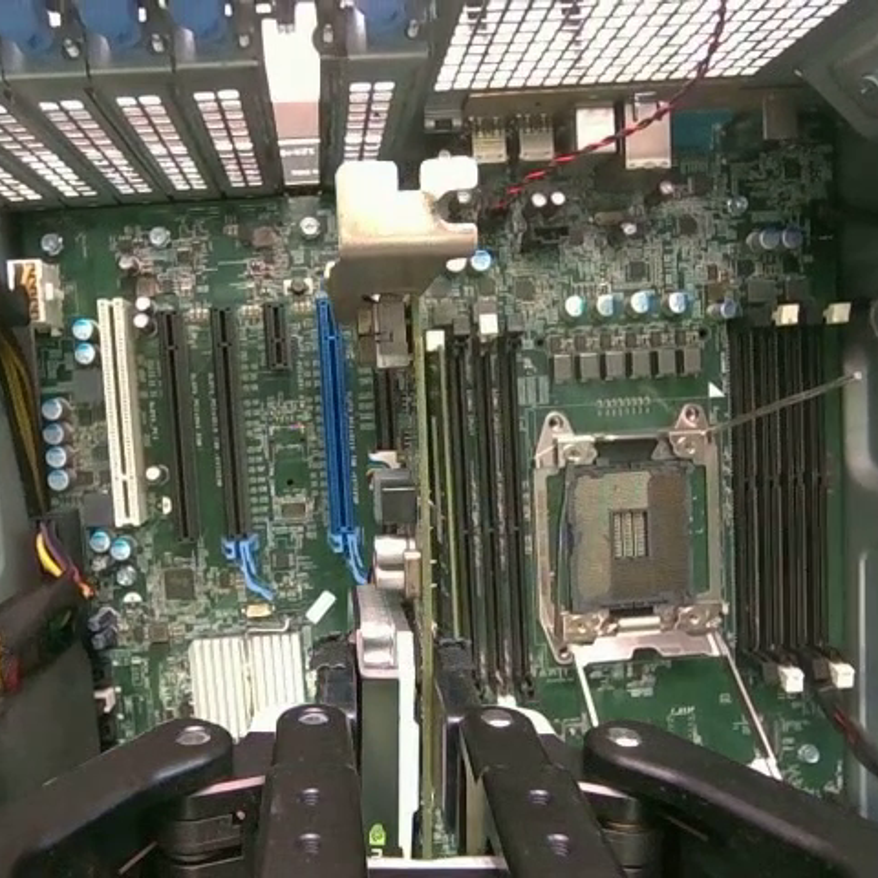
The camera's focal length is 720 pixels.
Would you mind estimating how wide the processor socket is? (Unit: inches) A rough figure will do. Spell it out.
three inches

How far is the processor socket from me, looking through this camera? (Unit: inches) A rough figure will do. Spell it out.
eleven inches

